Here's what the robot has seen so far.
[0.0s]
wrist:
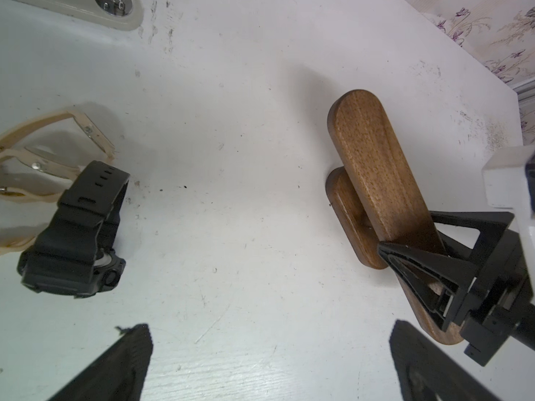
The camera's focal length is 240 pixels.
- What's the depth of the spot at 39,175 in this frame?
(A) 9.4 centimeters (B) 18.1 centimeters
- B
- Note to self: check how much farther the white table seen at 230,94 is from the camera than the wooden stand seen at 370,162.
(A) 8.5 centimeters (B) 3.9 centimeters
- B
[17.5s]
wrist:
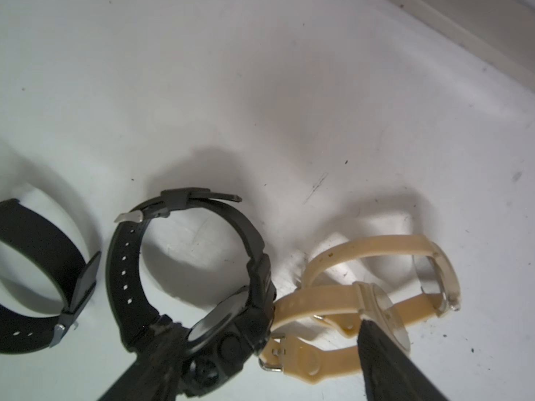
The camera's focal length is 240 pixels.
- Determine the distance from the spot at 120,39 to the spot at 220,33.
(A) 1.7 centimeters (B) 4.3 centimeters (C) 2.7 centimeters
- B
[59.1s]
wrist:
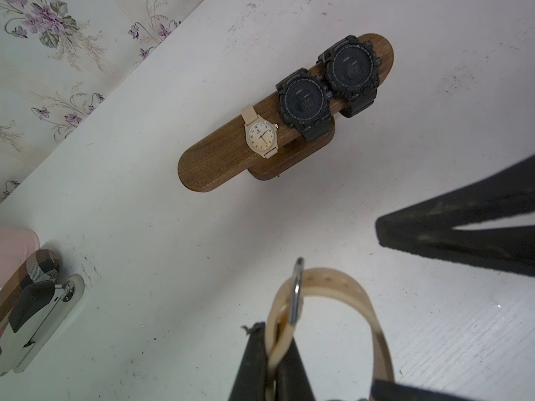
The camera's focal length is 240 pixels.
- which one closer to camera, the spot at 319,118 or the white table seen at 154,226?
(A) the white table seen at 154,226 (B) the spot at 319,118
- B
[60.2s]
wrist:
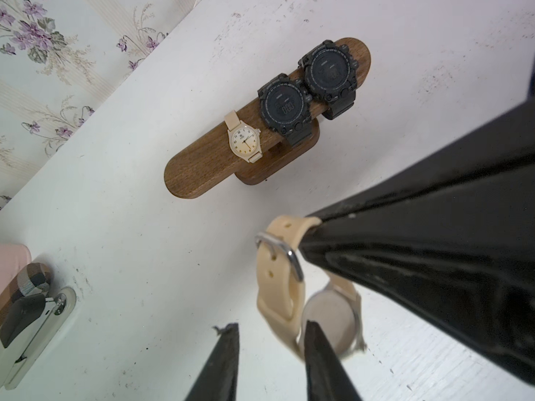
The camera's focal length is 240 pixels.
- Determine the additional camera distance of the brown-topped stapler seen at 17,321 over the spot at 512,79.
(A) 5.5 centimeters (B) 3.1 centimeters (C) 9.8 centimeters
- A
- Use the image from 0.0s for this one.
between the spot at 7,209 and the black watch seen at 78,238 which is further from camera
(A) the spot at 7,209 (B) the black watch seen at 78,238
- A
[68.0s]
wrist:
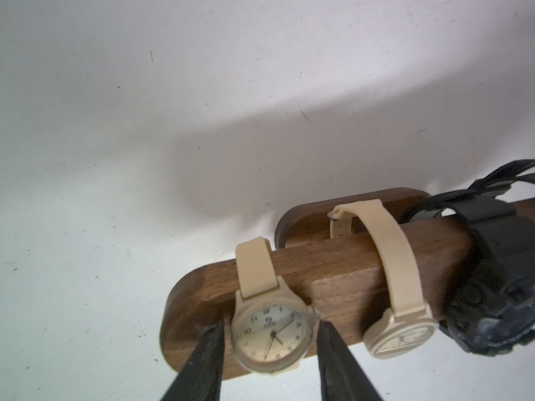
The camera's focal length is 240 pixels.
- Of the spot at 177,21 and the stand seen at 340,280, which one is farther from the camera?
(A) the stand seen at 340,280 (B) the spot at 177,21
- B
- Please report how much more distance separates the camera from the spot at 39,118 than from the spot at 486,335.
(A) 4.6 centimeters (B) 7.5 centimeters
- A
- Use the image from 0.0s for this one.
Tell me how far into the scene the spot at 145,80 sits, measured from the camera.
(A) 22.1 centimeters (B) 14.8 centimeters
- A
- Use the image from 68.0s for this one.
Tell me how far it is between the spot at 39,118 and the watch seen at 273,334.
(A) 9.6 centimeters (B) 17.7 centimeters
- B
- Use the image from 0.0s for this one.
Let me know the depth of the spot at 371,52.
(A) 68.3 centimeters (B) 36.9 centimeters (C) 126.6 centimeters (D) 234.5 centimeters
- B
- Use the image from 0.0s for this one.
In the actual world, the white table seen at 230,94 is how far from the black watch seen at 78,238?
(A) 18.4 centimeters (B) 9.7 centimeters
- A
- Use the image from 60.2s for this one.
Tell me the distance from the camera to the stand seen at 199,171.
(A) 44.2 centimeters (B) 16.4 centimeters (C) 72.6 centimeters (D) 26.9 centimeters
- D
